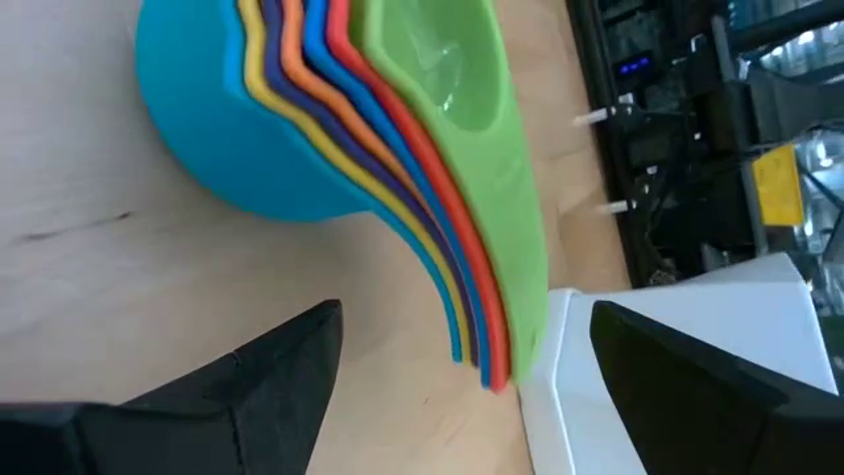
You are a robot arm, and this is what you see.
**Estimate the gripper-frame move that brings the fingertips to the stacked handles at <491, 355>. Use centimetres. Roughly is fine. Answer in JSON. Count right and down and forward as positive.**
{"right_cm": 1, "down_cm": 2, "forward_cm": 1}

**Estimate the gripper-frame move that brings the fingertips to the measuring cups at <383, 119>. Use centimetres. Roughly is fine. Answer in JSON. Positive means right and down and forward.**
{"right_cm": -2, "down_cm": -5, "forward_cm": -1}

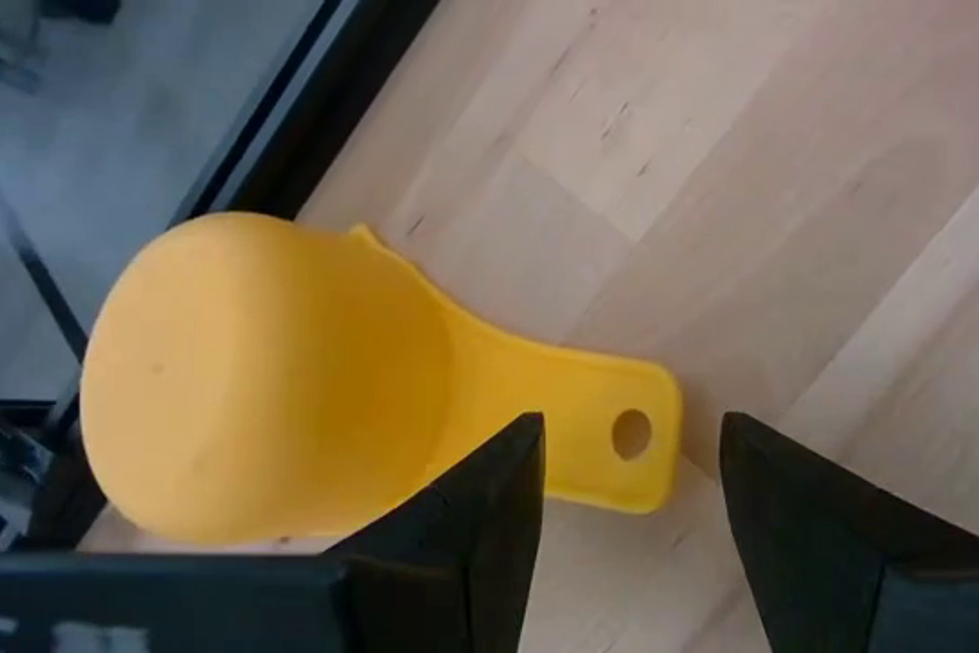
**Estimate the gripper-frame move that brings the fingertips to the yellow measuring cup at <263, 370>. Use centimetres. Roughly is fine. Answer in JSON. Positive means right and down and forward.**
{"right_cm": -7, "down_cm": -1, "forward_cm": 0}

